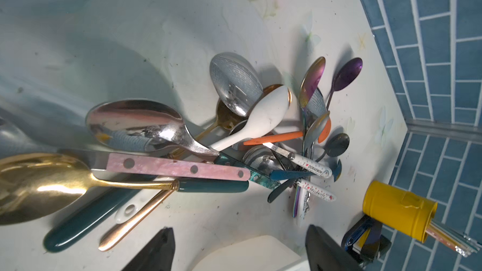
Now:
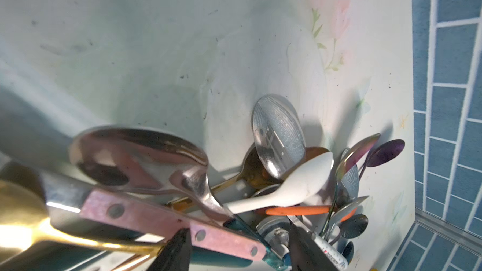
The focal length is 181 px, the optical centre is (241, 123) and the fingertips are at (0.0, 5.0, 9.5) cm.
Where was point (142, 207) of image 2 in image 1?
[147, 159]
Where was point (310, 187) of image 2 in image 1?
[271, 116]
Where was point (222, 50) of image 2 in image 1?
[168, 30]
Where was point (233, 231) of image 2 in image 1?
[221, 164]
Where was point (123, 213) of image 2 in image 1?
[135, 165]
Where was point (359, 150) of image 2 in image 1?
[311, 77]
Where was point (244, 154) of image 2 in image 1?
[215, 106]
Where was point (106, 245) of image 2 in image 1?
[135, 185]
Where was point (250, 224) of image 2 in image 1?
[238, 159]
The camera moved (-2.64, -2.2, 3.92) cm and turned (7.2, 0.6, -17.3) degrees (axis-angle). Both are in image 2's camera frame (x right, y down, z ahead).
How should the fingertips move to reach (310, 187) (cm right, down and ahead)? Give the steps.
Same point in image 1: (271, 116)
Lens distortion: small
With the camera's turn undone = (271, 116) rotated by (-7.2, -0.6, 17.3) degrees = (267, 147)
Shift in x = 267 - 310 = -43 px
Pixels from centre = 267 - 241 = 26 px
Depth = (focal length * move right - pixels from centre * move ahead) / shift = (181 * (-2.64) - 26 * 3.92) / (-43) = (-477.84 - 101.92) / (-43) = -579.76 / (-43) = 13.5 cm
Right of the camera: about 5.2 cm
Down from the camera: about 4.5 cm
From the fingertips = (right, down, depth) - fingertips = (5.2, 4.5, 13.5) - (0.0, 5.0, 9.5) = (5.2, -0.5, 4.0) cm
Between the fingers? no
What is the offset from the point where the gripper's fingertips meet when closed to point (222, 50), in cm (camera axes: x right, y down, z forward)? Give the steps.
Same point in image 1: (168, 30)
Lens distortion: small, but non-square pixels can throw off triangulation
Depth: about 10.2 cm
Right of the camera: about -1.1 cm
Down from the camera: about -3.9 cm
From the fingertips = (right, down, depth) - fingertips = (-1.1, -3.9, 10.2) - (0.0, 5.0, 9.5) = (-1.1, -8.9, 0.7) cm
Between the fingers? no
